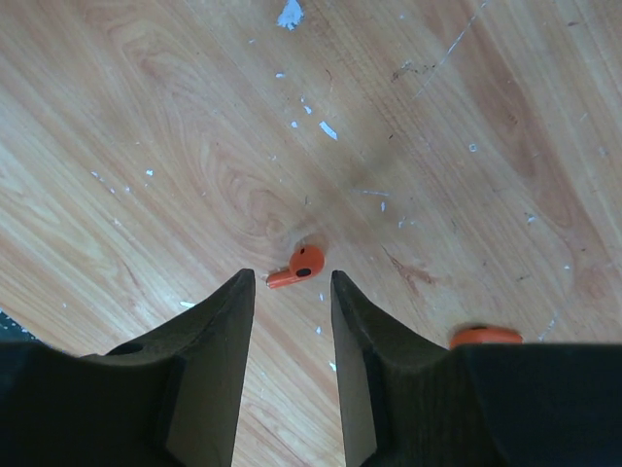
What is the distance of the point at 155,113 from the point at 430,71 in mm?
104

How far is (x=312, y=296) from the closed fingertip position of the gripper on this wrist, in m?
0.036

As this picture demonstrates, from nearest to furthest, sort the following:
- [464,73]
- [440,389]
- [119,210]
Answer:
1. [440,389]
2. [464,73]
3. [119,210]

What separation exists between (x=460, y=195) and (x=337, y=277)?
60 mm

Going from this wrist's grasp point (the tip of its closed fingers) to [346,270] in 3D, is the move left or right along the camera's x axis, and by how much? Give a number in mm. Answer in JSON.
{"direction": "right", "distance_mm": 24}

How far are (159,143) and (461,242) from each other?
13.2 centimetres

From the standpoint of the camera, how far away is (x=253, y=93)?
141mm

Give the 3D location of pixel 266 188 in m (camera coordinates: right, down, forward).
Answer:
(-0.017, -0.018, 0.158)

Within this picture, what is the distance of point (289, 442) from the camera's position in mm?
239

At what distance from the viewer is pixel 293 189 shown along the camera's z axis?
0.515ft

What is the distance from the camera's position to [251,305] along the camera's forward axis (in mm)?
141

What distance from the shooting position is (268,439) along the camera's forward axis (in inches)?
9.48

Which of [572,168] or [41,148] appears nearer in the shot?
[572,168]

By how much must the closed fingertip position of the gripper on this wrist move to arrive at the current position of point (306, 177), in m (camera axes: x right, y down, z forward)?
(0.006, -0.041, 0.005)

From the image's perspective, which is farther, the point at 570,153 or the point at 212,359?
the point at 570,153

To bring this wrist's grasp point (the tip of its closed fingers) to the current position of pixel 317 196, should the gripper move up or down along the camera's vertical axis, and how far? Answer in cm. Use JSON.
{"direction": "up", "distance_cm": 3.4}

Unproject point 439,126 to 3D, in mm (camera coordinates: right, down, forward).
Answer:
(48, -38, 138)

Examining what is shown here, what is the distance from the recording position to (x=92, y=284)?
0.196 meters

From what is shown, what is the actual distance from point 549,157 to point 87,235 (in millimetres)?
203

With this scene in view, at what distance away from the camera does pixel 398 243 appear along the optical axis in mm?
163

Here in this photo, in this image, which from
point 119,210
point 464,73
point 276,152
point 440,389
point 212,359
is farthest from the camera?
point 119,210

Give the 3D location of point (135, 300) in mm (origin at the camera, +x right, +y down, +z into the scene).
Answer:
(-91, 36, 197)

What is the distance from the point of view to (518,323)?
0.575ft

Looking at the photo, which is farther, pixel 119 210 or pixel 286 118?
pixel 119 210

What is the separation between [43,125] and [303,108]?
0.111m

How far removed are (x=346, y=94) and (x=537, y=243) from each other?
3.92 inches

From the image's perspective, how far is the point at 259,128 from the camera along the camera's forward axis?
14.7 centimetres
